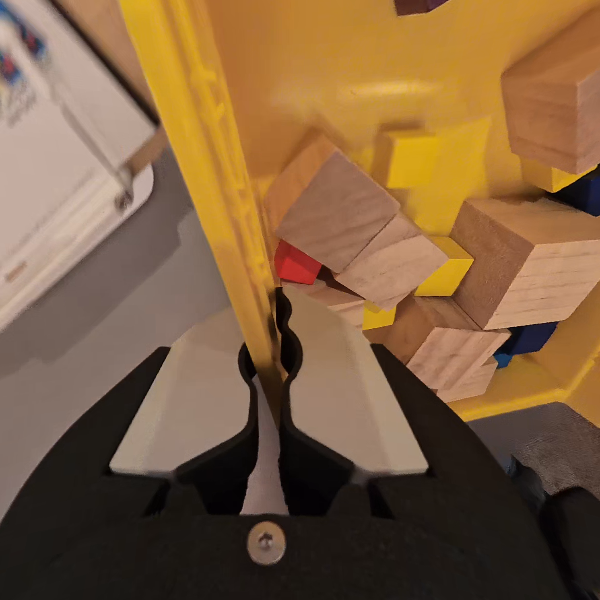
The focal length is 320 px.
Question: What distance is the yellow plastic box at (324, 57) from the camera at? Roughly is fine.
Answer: 13 cm.

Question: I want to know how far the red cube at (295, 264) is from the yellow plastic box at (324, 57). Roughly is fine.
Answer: 8 cm.

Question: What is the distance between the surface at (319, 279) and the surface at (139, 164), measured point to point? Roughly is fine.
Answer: 16 cm.

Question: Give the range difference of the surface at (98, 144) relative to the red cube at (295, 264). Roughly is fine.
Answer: 3 cm.

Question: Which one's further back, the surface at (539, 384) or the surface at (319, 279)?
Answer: The surface at (539, 384).

